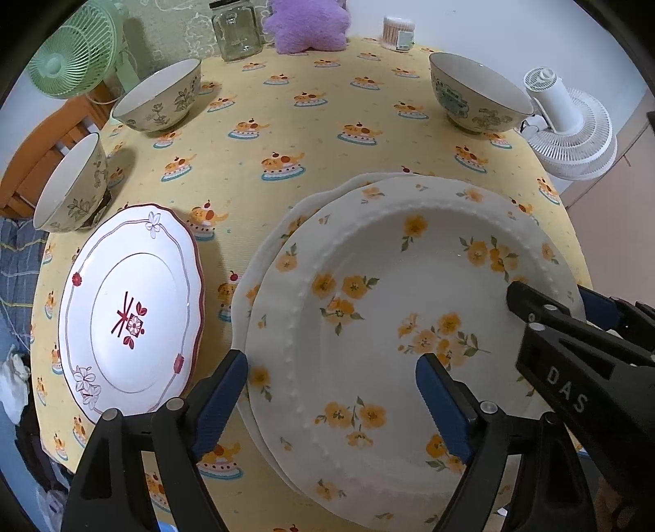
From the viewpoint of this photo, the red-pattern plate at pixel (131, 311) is 0.16 m away.
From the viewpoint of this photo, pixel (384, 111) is 0.22 m away.
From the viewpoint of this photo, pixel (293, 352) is 0.12 m away.
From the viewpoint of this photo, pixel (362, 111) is 0.22 m away.
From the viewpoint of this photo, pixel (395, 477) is 0.10 m away.
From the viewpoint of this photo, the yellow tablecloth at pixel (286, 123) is 0.22 m away.
